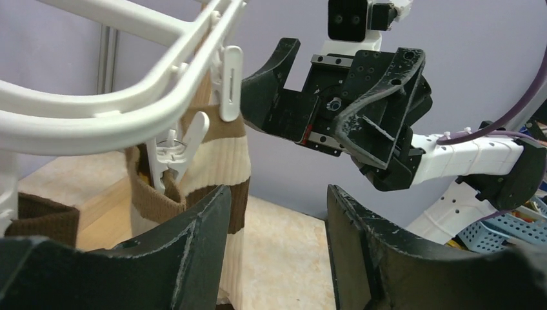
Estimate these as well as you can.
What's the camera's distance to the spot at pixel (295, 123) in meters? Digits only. 0.271
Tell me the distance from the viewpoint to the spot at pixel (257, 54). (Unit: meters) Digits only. 0.695
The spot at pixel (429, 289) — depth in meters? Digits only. 0.052
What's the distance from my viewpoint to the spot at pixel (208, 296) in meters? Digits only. 0.103
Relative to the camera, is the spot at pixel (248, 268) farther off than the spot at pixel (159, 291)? yes
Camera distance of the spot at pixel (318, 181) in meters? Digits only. 0.844
